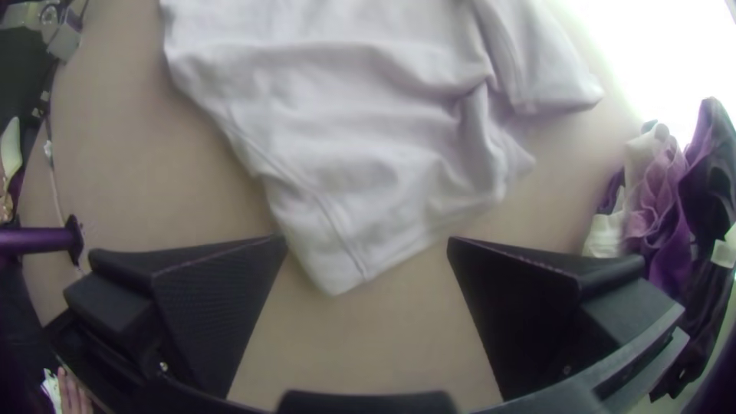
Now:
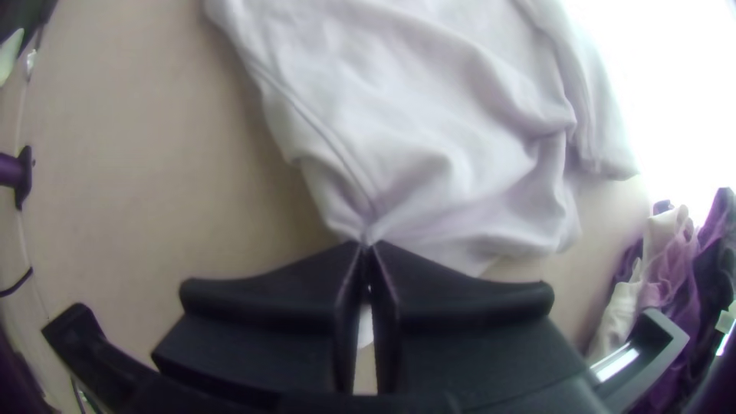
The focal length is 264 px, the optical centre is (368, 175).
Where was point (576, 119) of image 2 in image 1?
[495, 70]
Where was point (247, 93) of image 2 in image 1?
[220, 137]
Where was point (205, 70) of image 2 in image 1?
[189, 128]
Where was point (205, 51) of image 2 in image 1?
[185, 114]
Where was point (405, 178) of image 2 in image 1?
[328, 168]
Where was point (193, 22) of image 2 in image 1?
[170, 94]
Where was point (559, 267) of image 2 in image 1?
[517, 209]
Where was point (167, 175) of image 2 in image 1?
[185, 206]
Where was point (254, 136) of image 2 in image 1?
[232, 164]
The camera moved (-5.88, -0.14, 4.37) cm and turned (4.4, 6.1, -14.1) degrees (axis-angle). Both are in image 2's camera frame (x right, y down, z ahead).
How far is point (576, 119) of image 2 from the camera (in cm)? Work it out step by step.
Match in image 1: (495, 70)
Lens distortion: too large to triangulate
Depth ≈ 15.2 cm
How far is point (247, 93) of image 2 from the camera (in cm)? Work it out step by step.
Match in image 1: (220, 137)
Lens distortion: too large to triangulate
Depth ≈ 12.8 cm
